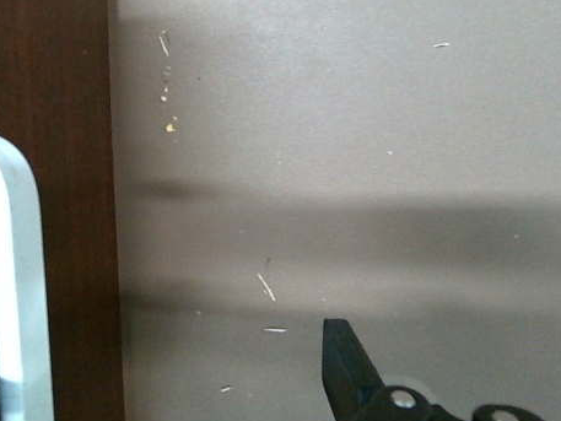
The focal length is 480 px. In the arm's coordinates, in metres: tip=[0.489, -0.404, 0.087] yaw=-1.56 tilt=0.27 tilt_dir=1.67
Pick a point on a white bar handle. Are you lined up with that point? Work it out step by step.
White bar handle: at (20, 269)
Where the gripper would land: (242, 245)
Gap right in the picture ≈ -0.022 m
Gap up in the picture ≈ 0.040 m, after correcting for the viewing angle (in raw pixels, the point is below the landing spot)
Picture right, in the arm's axes = (cos(yaw), sin(yaw)) = (cos(-1.56), sin(-1.56)) = (0.011, -1.000)
Picture up, in the arm's axes = (-sin(yaw), cos(yaw)) = (1.000, 0.011)
Move = gap right × picture right + gap up × picture up = -0.022 × (0.011, -1.000) + 0.040 × (1.000, 0.011) = (0.040, 0.022) m
New position = tip + move = (0.489, -0.404) + (0.040, 0.022) = (0.529, -0.382) m
Distance to move = √(0.040² + 0.022²) = 0.046 m
Lined up (within 0.02 m)? 0.046 ≥ 0.02, so no
